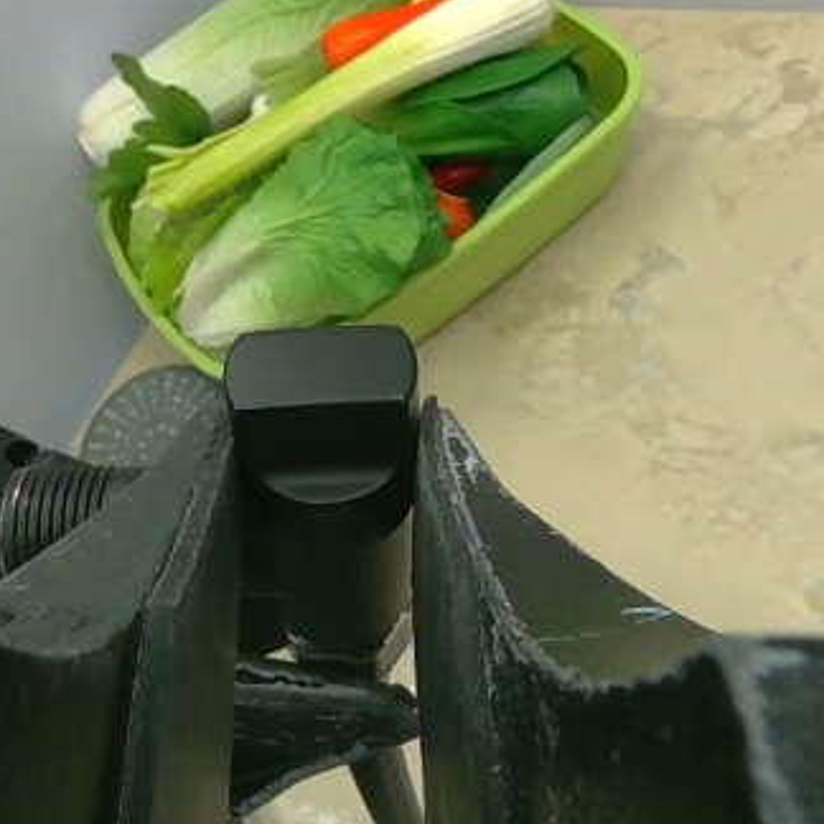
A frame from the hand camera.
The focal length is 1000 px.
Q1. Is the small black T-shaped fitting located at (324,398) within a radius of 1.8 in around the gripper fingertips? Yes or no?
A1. yes

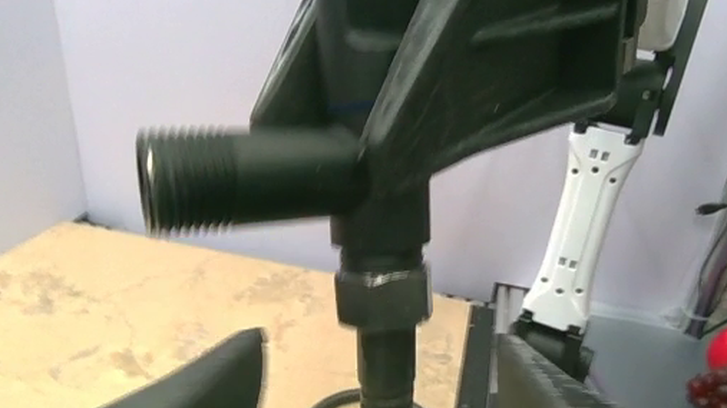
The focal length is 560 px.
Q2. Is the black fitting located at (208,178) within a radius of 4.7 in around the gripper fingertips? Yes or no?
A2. yes

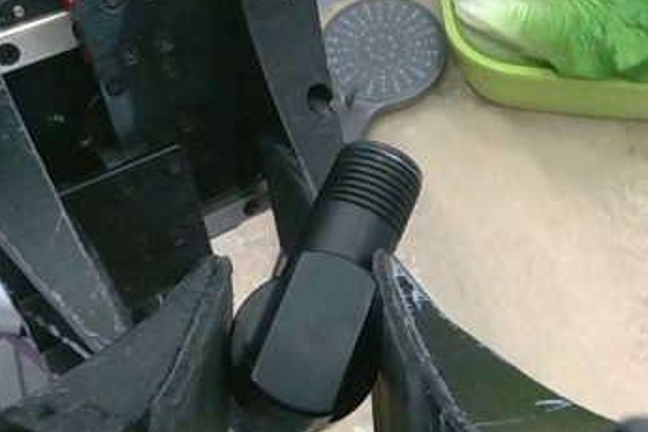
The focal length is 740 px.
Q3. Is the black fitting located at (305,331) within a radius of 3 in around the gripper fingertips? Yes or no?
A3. yes

